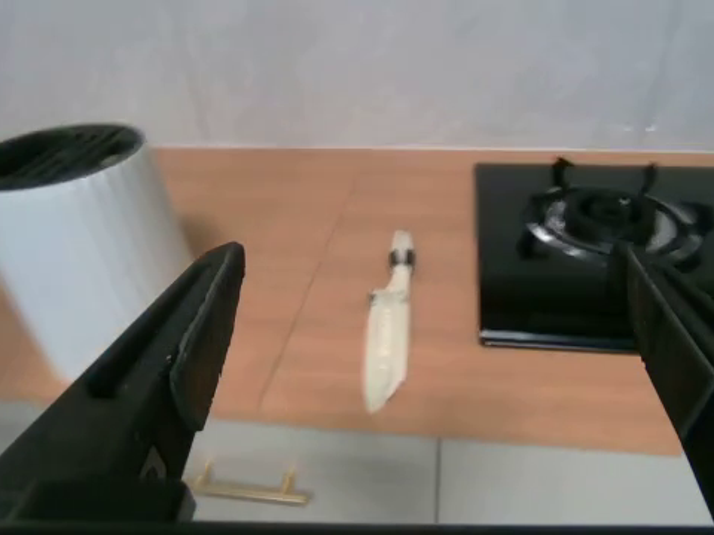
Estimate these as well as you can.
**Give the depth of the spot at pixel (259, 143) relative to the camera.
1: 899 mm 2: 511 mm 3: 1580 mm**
1

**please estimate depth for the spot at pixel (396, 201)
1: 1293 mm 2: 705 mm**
2

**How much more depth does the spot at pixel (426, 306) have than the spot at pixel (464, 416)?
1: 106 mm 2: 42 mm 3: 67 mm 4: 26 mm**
1

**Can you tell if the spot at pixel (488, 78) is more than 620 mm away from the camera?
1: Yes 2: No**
1

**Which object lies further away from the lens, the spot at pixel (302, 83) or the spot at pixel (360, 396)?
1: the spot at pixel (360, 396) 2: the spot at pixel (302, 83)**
2

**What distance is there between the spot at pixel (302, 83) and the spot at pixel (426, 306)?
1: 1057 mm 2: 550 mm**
2

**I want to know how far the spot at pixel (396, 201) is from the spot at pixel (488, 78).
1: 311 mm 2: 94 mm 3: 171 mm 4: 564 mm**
1

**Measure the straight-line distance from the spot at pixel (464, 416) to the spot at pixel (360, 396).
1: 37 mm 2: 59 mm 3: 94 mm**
3

